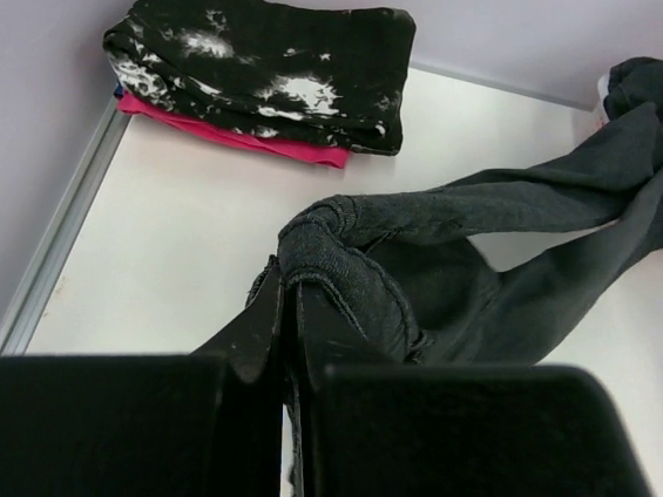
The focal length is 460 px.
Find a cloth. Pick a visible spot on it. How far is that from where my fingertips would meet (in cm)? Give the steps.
Where the fingertips would meet: at (288, 275), depth: about 14.9 cm
Cloth: at (221, 56), depth: about 58.5 cm
Ahead = object depth - fingertip depth = 58.5 - 14.9 = 43.6 cm
Right of the fingertips: about -9.1 cm
Down from the fingertips: about -22.4 cm
Straight-line distance = sqrt(ahead^2 + right^2 + down^2) = sqrt(43.6^2 + (-9.1)^2 + (-22.4)^2) = 49.9 cm
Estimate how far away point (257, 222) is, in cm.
59.6
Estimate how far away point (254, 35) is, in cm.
61.8
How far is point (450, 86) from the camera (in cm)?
75.7
